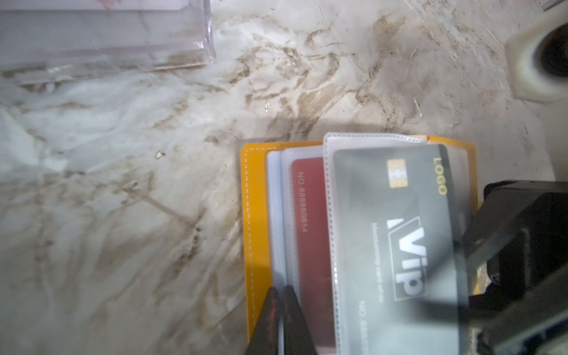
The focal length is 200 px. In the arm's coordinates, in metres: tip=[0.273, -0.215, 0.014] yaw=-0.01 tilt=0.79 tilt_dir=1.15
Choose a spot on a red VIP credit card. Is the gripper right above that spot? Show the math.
Red VIP credit card: at (308, 180)
Going straight down, the gripper lands at: (272, 298)
Gap right in the picture ≈ 0.008 m
Gap up in the picture ≈ 0.051 m
Picture right, in the arm's axes = (cos(yaw), sin(yaw)) = (cos(-0.01), sin(-0.01)) = (1.000, -0.010)
Picture up, in the arm's axes = (-sin(yaw), cos(yaw)) = (0.010, 1.000)
Move = gap right × picture right + gap up × picture up = 0.008 × (1.000, -0.010) + 0.051 × (0.010, 1.000) = (0.009, 0.051) m
New position = tip + move = (0.273, -0.215) + (0.009, 0.051) = (0.282, -0.164) m
Length of the move = √(0.009² + 0.051²) = 0.052 m
Lined up (within 0.02 m)? 0.052 ≥ 0.02, so no
